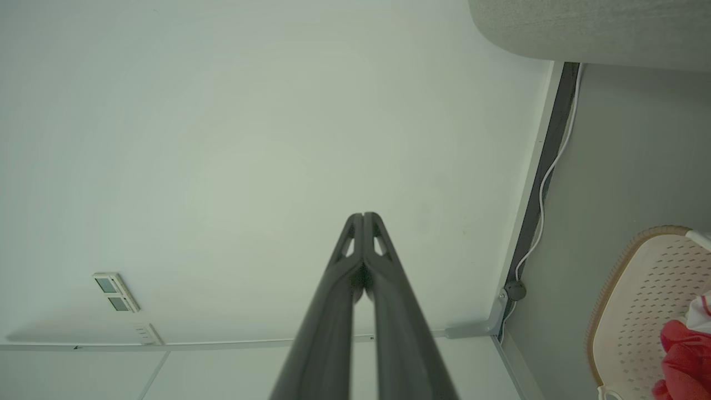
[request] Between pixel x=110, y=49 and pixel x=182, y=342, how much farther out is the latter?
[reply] 398 mm
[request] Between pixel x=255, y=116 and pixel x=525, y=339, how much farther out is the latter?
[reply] 216 mm
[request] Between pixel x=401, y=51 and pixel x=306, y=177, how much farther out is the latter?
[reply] 115 mm
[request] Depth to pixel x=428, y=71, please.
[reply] 540 mm
